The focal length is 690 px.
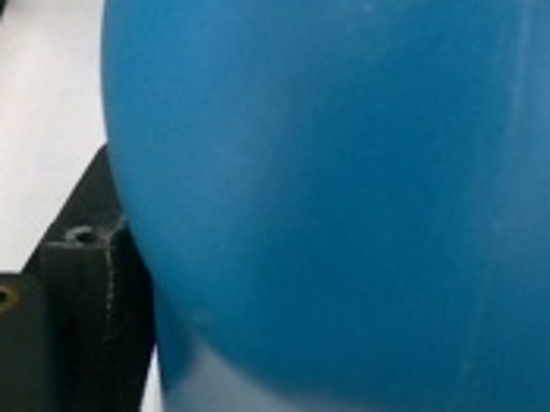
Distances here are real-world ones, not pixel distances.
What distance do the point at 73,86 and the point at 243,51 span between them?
0.302m

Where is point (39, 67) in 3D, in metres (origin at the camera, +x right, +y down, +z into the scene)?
(-0.118, -0.069, 0.334)

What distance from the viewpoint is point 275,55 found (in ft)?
0.154

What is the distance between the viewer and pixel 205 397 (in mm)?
75

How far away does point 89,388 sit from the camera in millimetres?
79

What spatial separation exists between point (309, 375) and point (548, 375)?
0.018 meters

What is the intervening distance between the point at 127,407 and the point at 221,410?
0.014 meters

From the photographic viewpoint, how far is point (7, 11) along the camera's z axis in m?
0.352

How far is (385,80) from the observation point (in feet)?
0.150

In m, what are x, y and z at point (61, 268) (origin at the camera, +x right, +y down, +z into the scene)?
(-0.024, 0.007, 0.077)

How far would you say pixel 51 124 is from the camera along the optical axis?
31.8 centimetres

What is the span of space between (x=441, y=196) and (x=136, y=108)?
2.5 cm

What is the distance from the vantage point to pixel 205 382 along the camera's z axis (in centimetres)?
7.0

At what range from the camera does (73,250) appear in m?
0.077

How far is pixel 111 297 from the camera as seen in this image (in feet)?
0.255

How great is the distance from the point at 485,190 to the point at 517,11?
0.012 metres

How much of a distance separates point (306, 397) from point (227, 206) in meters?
0.018

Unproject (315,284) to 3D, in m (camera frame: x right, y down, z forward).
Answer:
(0.003, 0.006, 0.052)
